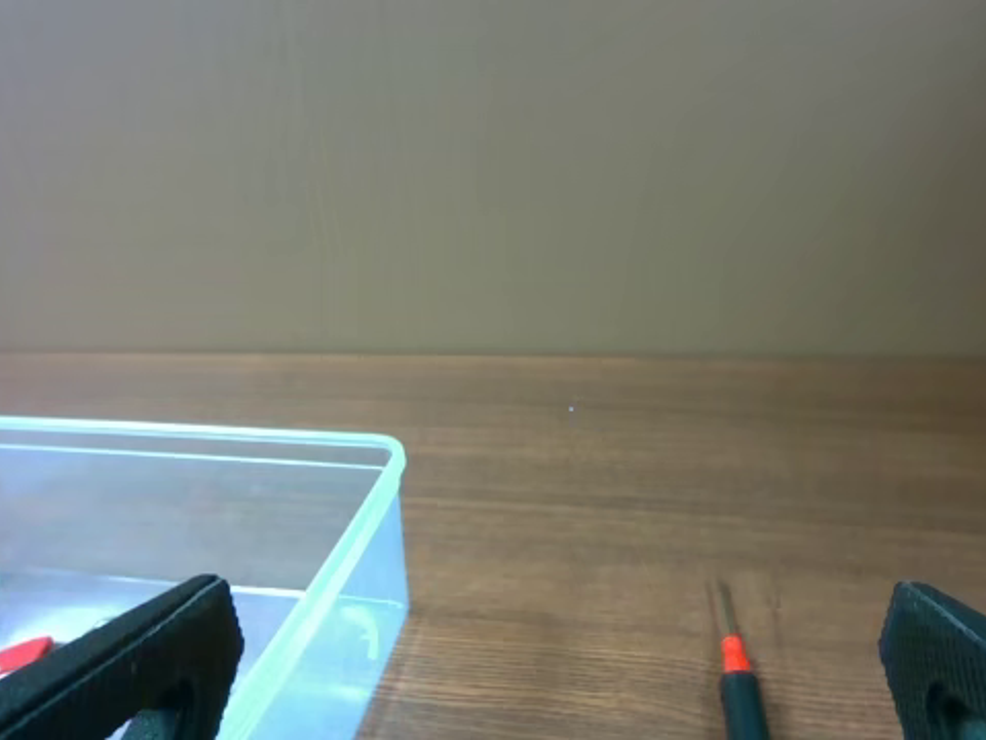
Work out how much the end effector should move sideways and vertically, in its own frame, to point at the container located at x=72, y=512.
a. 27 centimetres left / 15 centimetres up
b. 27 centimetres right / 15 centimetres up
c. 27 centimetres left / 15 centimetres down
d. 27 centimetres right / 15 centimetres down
c
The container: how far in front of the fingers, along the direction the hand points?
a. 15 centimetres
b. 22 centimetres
b
